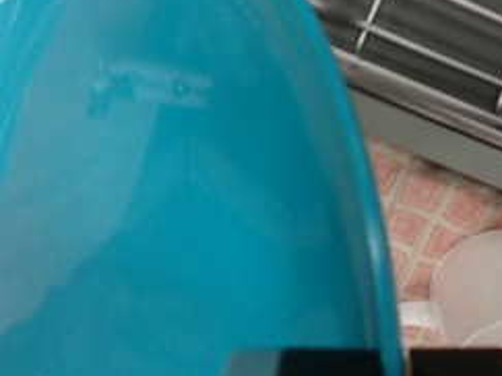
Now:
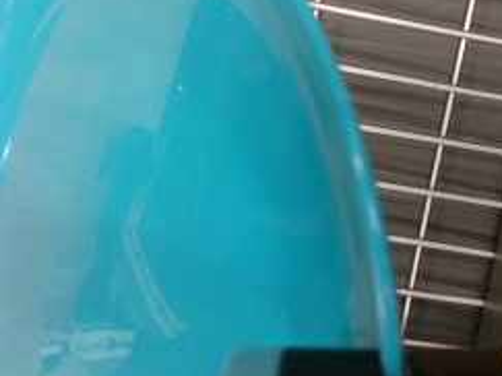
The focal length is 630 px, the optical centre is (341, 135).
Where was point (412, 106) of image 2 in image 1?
out of view
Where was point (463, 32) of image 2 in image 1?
out of view
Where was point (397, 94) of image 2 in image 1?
out of view
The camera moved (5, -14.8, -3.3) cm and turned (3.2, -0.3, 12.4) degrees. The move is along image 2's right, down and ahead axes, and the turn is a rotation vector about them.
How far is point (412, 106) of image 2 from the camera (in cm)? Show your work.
Match in image 1: out of view, so can't triangulate
Depth by eye ≈ 37.0 cm
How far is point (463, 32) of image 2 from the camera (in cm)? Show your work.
Match in image 1: out of view, so can't triangulate
Depth by eye ≈ 35.6 cm
